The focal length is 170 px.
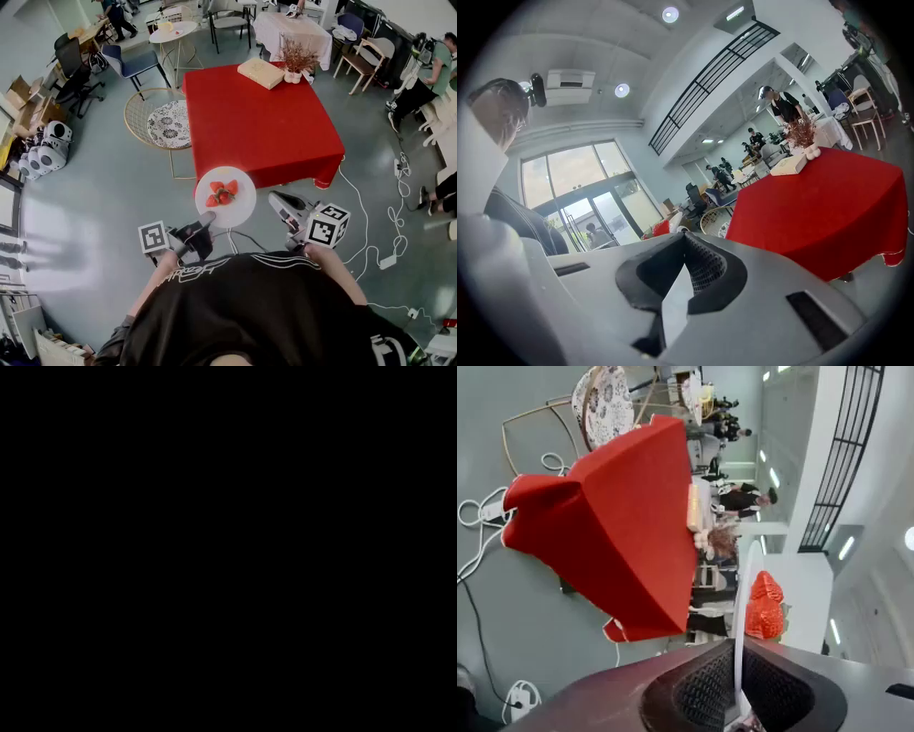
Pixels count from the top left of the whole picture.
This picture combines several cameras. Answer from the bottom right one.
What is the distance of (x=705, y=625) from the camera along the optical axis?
7.595 ft

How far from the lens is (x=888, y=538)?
2.20m

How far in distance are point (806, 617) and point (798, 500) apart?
2.56 meters

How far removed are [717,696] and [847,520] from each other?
5.12m

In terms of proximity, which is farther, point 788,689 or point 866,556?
point 866,556

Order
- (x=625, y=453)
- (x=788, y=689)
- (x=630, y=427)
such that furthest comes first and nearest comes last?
(x=630, y=427), (x=625, y=453), (x=788, y=689)

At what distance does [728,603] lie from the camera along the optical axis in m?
3.14

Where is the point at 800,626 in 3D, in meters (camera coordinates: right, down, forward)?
(2.197, 1.579, 2.573)

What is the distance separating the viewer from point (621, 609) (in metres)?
0.52

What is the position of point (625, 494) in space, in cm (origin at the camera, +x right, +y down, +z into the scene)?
(-13.0, -11.4, 35.4)

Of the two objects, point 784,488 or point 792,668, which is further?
point 784,488

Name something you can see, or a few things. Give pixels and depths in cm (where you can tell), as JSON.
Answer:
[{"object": "plate", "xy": [740, 603]}, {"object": "table", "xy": [625, 526], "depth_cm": 36.2}, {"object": "strawberries", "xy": [764, 605], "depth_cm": 10.2}]

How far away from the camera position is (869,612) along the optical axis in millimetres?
2715

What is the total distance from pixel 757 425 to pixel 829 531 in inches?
179.44

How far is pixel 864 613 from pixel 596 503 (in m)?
6.28

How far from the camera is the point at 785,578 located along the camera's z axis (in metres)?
3.40

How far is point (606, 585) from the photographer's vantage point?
16.55 inches

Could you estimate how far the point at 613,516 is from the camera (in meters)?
0.32
